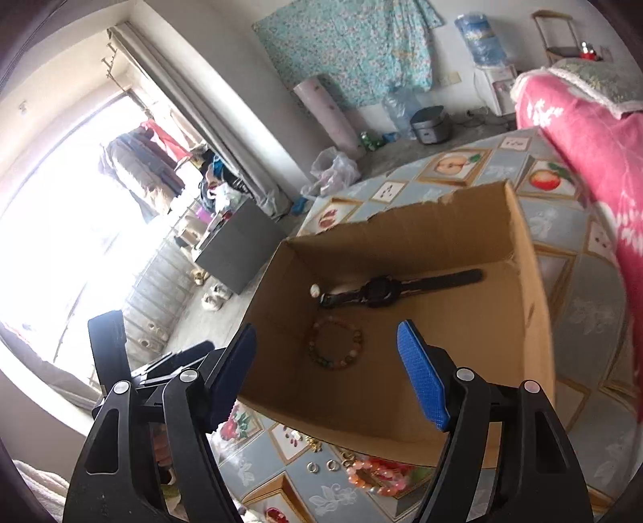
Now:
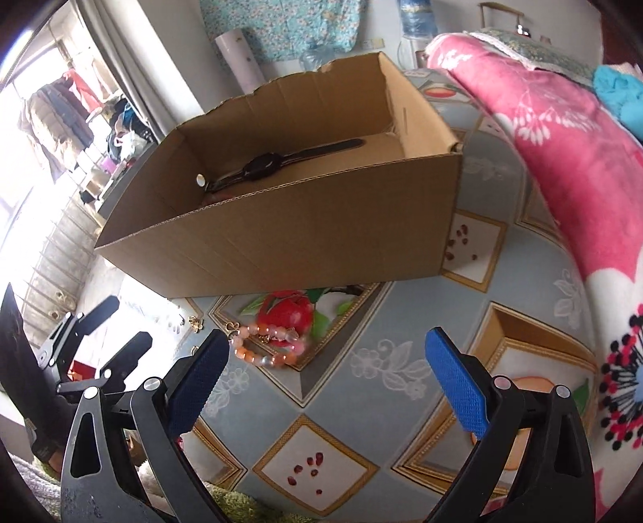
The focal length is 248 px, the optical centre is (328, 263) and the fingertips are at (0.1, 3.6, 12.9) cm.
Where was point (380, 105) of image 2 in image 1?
[501, 236]
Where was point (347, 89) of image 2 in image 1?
[468, 220]
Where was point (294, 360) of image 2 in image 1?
[396, 492]
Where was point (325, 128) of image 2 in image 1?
[444, 254]
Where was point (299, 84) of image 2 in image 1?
[418, 216]
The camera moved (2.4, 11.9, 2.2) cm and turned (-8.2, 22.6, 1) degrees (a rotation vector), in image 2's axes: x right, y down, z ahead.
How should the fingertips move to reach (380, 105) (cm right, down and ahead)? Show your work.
Match in image 1: (501, 236)
Lens distortion: too large to triangulate
Estimated depth ≈ 25.2 cm
Right of the camera ≈ 6.3 cm
Down from the camera ≈ -19.3 cm
From the fingertips = (right, down, depth) - fingertips = (6.3, -19.3, 25.2) - (0.1, 3.6, 12.9) = (6.2, -22.9, 12.3) cm
Would closing now pinch that exact spot? no
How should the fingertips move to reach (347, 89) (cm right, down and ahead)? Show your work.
Match in image 1: (468, 220)
Lens distortion: too large to triangulate
Estimated depth ≈ 23.7 cm
Right of the camera ≈ 2.2 cm
Down from the camera ≈ -20.5 cm
From the fingertips = (right, down, depth) - fingertips = (2.2, -20.5, 23.7) - (0.1, 3.6, 12.9) = (2.1, -24.1, 10.8) cm
Would closing now pinch that exact spot? no
